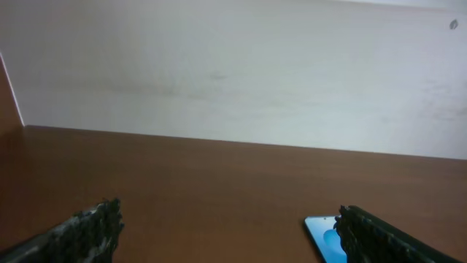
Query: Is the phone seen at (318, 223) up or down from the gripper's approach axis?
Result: Down
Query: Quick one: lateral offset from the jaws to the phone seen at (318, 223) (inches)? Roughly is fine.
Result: Right: 5in
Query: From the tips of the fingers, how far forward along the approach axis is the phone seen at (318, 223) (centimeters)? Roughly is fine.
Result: Around 20cm
